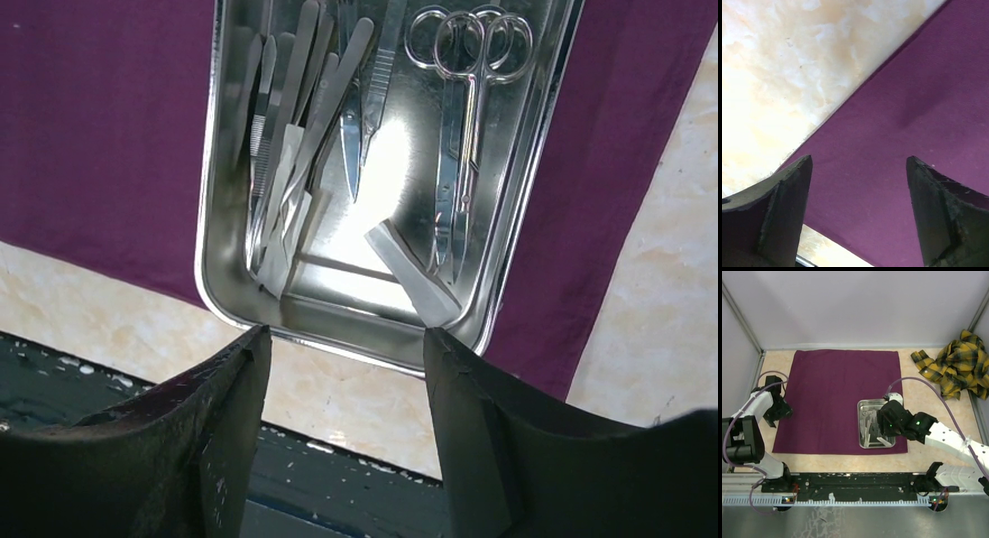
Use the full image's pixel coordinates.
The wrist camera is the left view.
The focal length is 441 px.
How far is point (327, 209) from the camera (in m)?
0.26
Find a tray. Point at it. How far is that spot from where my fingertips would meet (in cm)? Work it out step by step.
Where the fingertips would meet: pixel (348, 333), depth ~ 14.9 cm
Tray: pixel (208, 224), depth ~ 23.8 cm
Forward = object depth - fingertip depth = 23.8 - 14.9 = 8.9 cm
Right of the fingertips ~ -7.7 cm
Down from the fingertips ~ -4.6 cm
Straight-line distance = sqrt(forward**2 + right**2 + down**2) = sqrt(8.9**2 + (-7.7)**2 + (-4.6)**2) = 12.6 cm
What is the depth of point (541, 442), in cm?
5.7
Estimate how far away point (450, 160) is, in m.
0.24
